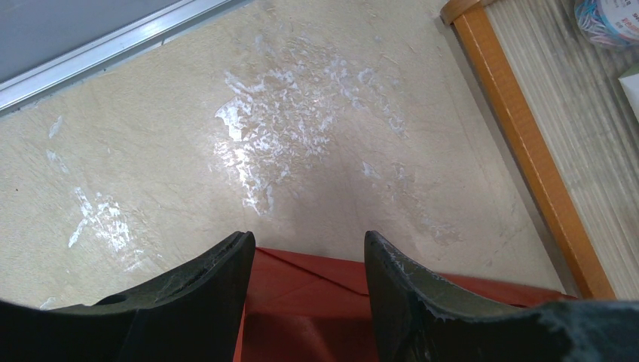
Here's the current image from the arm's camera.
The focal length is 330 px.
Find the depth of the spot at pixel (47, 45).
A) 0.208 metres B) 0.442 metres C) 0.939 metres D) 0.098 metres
A
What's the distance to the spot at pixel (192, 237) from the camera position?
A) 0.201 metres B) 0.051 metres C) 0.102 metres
A
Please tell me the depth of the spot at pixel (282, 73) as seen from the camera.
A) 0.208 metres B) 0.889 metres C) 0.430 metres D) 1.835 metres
A
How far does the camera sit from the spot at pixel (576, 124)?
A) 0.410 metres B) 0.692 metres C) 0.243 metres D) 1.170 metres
C
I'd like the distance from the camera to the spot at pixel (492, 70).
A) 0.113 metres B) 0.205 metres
B
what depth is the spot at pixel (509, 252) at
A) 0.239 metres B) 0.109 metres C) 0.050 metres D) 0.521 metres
A
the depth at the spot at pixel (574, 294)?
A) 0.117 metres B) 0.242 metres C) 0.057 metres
B
